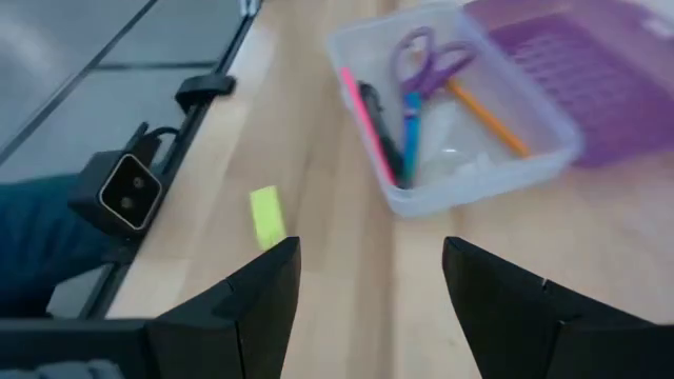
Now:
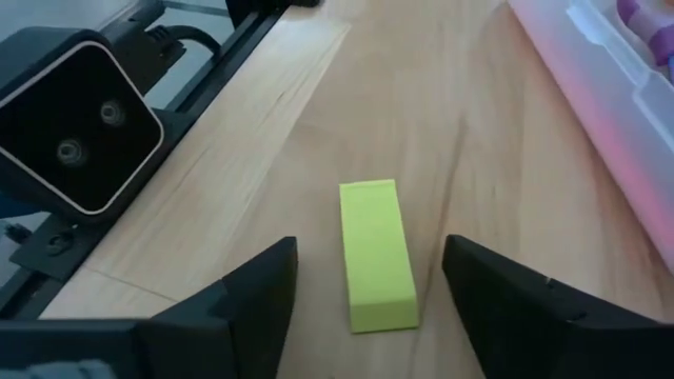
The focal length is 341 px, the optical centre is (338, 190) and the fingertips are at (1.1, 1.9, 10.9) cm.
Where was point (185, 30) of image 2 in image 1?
[160, 130]
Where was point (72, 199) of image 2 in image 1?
[130, 223]
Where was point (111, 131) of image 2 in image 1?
[138, 190]
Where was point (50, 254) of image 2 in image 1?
[121, 252]
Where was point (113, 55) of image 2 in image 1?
[135, 157]
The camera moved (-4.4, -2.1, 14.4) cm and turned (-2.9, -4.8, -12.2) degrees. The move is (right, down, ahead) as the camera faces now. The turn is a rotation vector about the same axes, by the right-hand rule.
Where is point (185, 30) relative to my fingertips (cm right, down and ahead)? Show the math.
Same point in image 1: (160, 130)
Lens distortion: small
With the camera's turn undone = (160, 130) rotated by (2.9, 4.8, 12.2) degrees = (211, 82)
Shift in y = 82 - 30 = 52 px
Pixels from centre = 82 - 190 = -108 px
Depth = (focal length * move down - pixels from centre * move ahead) / shift = (341 * (-2.1) - (-108) * 14.4) / 52 = (-716.1 - (-1555.2)) / 52 = 839.1 / 52 = 16.1 cm
Right of the camera ~ -7.4 cm
Down from the camera ~ -7.7 cm
Offset = (right, down, depth) - fingertips = (-7.4, -7.7, 16.1) - (1.1, 1.9, 10.9) = (-8.5, -9.6, 5.2) cm
Between the fingers? no
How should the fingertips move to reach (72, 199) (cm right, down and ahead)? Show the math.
Same point in image 1: (130, 223)
Lens distortion: small
With the camera's turn undone = (130, 223) rotated by (2.9, 4.8, 12.2) degrees = (167, 165)
Shift in x = 167 - 72 = 95 px
Pixels from centre = 167 - 338 = -171 px
Depth = (focal length * move right - pixels from centre * move ahead) / shift = (341 * (-4.4) - (-171) * 14.4) / 95 = (-1500.4 - (-2462.4)) / 95 = 962 / 95 = 10.1 cm
Right of the camera = (x - centre x) * depth / focal length = (72 - 338) * 10.1 / 341 = -7.9 cm
Down from the camera = (y - centre y) * depth / focal length = (199 - 190) * 10.1 / 341 = 0.3 cm
Offset = (right, down, depth) - fingertips = (-7.9, 0.3, 10.1) - (1.1, 1.9, 10.9) = (-9.0, -1.6, -0.8) cm
Between the fingers? no
